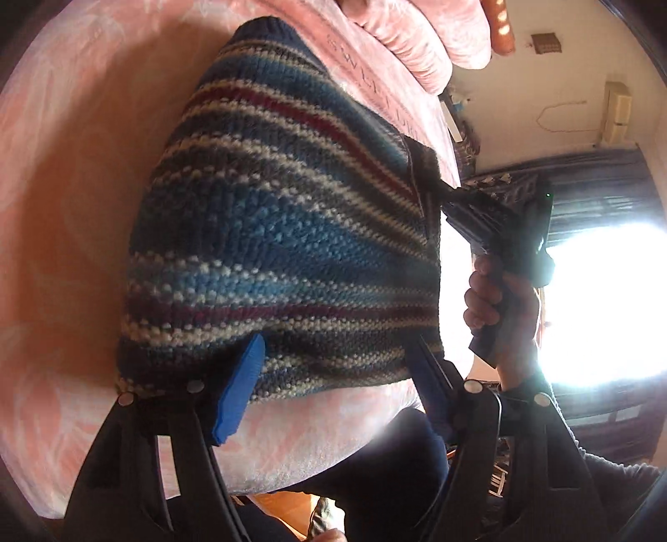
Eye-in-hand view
Could you check which is nearer to the camera, the surface at (x=513, y=131) or the striped knit sweater at (x=284, y=233)?

the striped knit sweater at (x=284, y=233)

Depth of the surface at (x=480, y=347) from the viewer?

about 0.198 m

Work out how far the surface at (x=245, y=177) is from the camera's viewpoint.

about 0.081 m

Do you think the surface at (x=527, y=362) or the surface at (x=367, y=238) is closer to the camera?

the surface at (x=367, y=238)

How much distance lies between the surface at (x=513, y=131) and the surface at (x=367, y=238), point to point?

about 2.855 m

